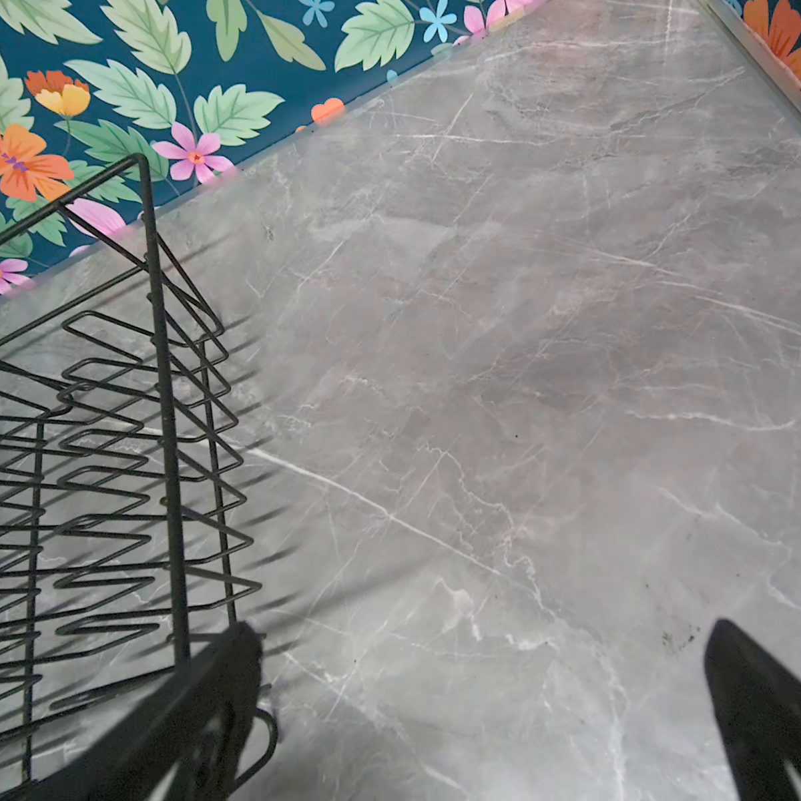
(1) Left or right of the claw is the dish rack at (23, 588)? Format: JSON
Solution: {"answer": "left"}
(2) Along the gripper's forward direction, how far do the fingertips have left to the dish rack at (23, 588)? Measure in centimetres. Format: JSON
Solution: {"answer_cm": 17.2}
